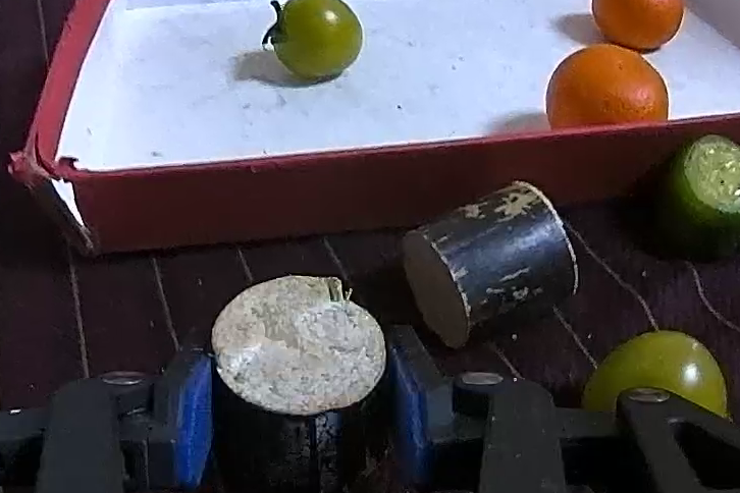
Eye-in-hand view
Input: Tapping the green tomato at 317,40 on its right side as the camera sees it: will that move the green tomato at 317,40 away from the green fruit at 668,362?
Output: yes
Input: Starting a slow upward pan at the bottom of the picture, which would a viewer see before the other: the green tomato at 317,40 or the green fruit at 668,362?
Output: the green fruit
Input: Seen by the camera, which item is not farther right, the green tomato at 317,40 or the green fruit at 668,362?
Output: the green tomato
Input: Looking at this photo's reflection in a mirror, which side of the picture is the red-rimmed white tray at 169,131 on, right or left?
Output: right
